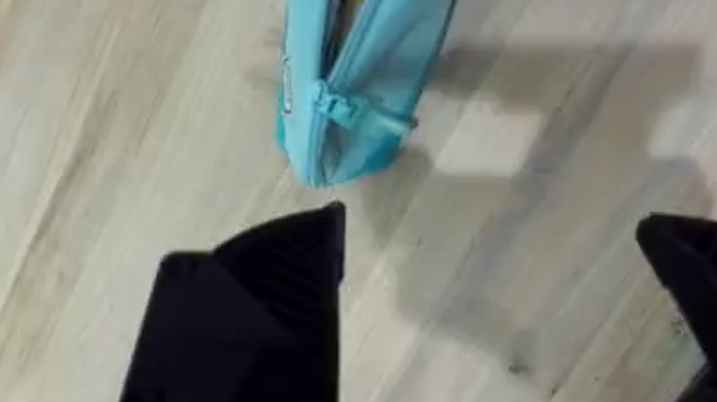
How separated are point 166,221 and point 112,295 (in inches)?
2.83

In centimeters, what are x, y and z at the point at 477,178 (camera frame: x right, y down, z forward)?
(7.3, -1.4, 40.7)

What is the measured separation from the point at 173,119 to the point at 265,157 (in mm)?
71

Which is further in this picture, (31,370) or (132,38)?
(31,370)

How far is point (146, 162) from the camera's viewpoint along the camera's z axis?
45.5 cm

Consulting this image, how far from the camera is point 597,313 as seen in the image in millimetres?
402

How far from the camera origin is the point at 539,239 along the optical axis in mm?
404

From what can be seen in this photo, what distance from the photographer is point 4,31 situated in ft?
1.53

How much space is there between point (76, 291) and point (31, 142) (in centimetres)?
11.4

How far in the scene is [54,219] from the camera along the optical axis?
1.565 feet

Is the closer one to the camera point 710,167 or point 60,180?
point 710,167

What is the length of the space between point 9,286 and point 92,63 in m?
0.18

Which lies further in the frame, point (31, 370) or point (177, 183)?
point (31, 370)

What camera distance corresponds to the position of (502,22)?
39.2 centimetres

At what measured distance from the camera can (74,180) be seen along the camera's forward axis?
18.47 inches

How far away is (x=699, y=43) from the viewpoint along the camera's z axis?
371mm

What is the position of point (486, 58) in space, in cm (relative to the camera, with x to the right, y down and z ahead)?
(7.7, -8.7, 39.7)

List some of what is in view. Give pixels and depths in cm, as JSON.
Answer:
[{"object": "bag", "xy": [378, 6], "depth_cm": 33.6}]
